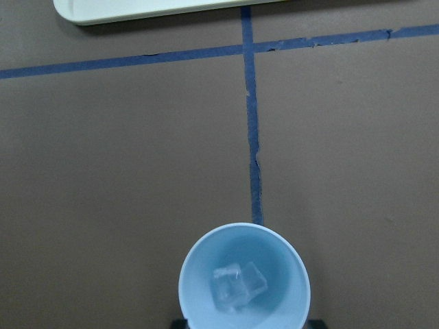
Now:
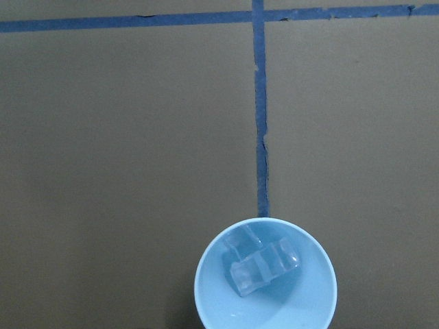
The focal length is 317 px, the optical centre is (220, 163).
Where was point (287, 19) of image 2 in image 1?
[274, 49]
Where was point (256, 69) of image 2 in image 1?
[248, 94]
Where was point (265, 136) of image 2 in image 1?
[257, 154]
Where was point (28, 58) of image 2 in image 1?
[53, 95]
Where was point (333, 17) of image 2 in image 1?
[316, 45]
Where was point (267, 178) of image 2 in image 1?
[260, 192]
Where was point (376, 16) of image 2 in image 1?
[356, 41]
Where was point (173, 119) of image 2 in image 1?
[174, 142]
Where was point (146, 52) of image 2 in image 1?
[151, 85]
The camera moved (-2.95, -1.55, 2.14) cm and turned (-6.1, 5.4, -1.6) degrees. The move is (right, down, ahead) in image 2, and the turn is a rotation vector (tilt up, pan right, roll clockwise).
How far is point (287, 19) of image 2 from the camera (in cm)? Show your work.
Same point in image 1: (274, 49)
Lens distortion: small
With the camera's turn undone = (274, 49) rotated by (6.1, -5.4, 1.6) degrees = (249, 12)
Shift in x = 249 - 287 = -38 px
Pixels from centre = 249 - 220 = 29 px
Depth = (focal length * move right - pixels from centre * move ahead) / shift = (317 * (-2.95) - 29 * 2.14) / (-38) = (-935.15 - 62.06) / (-38) = -997.21 / (-38) = 26.2 cm
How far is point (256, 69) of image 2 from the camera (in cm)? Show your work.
Same point in image 1: (248, 94)
Lens distortion: small
With the camera's turn undone = (248, 94) rotated by (6.1, -5.4, 1.6) degrees = (221, 58)
Shift in x = 221 - 256 = -35 px
Pixels from centre = 221 - 220 = 1 px
Depth = (focal length * move right - pixels from centre * move ahead) / shift = (317 * (-2.95) - 1 * 2.14) / (-35) = (-935.15 - 2.14) / (-35) = -937.29 / (-35) = 26.8 cm
